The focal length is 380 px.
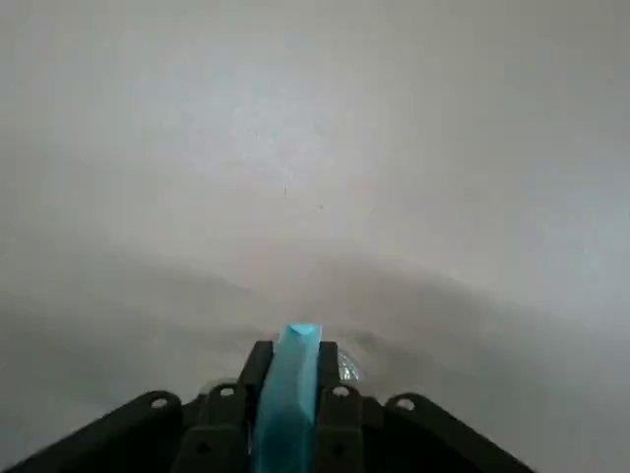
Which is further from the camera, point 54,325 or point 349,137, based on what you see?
point 54,325

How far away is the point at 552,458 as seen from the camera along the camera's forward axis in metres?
0.250

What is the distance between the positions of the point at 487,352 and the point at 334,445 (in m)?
0.206

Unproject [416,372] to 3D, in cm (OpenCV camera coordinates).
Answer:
(6.7, 8.8, 25.6)

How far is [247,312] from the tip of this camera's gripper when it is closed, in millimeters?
116

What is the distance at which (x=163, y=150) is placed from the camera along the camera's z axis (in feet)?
0.869

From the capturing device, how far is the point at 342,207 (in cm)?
25.5

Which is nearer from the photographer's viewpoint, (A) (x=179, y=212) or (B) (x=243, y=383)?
(B) (x=243, y=383)

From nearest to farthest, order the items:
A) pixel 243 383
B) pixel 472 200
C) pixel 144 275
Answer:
pixel 243 383 → pixel 472 200 → pixel 144 275

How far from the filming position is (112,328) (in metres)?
0.275

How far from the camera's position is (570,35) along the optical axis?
0.236 meters

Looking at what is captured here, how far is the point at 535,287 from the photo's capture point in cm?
24.6

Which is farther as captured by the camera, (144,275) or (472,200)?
(144,275)

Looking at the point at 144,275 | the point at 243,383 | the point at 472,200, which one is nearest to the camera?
the point at 243,383

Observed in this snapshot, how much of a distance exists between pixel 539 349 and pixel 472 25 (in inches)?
8.41

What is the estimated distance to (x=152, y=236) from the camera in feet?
0.882

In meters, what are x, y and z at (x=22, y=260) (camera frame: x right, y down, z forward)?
(-0.217, 0.014, 0.279)

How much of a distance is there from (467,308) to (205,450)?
212 millimetres

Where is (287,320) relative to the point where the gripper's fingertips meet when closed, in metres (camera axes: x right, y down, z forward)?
(-0.012, 0.003, 0.107)

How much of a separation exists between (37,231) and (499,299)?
32.8 cm

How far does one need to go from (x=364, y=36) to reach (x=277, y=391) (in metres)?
0.225

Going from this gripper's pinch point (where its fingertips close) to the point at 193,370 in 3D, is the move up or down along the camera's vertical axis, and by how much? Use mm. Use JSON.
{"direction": "down", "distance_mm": 41}

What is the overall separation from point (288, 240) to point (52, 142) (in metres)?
0.185

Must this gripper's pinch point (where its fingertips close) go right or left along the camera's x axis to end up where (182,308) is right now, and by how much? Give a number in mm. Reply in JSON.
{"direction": "left", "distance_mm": 87}

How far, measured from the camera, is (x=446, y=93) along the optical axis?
0.245 metres

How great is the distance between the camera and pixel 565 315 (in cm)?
24.5

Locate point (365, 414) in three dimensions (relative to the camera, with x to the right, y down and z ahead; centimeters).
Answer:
(1.4, 4.8, 10.7)
